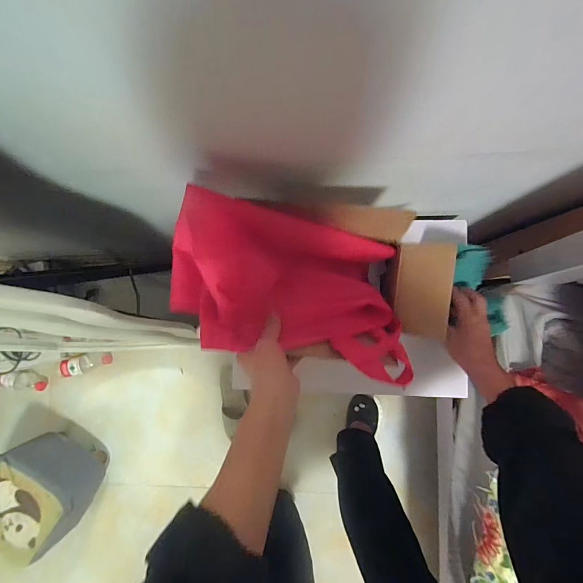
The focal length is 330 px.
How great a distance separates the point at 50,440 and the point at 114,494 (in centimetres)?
29.4

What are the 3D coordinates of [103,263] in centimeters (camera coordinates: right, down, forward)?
(-65.4, -9.8, 114.1)

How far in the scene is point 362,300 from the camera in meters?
0.450

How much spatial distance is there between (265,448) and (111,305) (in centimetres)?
106.7

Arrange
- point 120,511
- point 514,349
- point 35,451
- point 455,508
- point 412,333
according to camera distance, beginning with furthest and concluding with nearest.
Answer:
point 120,511, point 35,451, point 455,508, point 514,349, point 412,333

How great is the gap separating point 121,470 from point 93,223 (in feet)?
2.757

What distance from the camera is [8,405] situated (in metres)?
1.249

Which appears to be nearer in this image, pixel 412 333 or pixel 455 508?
pixel 412 333

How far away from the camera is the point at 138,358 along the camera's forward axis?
110.9cm

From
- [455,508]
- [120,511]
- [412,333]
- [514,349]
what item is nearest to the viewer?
[412,333]

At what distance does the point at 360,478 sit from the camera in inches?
38.36

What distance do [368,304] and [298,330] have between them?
0.102 metres

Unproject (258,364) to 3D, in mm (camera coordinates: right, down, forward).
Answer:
(-38, 84, 379)

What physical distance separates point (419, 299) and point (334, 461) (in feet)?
2.491

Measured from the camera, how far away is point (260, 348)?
1.287 ft

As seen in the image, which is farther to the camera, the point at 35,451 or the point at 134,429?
the point at 134,429

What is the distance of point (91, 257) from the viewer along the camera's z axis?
44.11 inches

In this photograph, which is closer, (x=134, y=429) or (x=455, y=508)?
(x=455, y=508)

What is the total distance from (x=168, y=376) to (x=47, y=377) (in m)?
0.430

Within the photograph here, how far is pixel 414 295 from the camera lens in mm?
454

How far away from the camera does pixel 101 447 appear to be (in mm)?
1121

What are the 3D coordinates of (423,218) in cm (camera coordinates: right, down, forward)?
(26.2, -14.5, 65.2)

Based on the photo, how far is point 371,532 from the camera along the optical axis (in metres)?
0.918
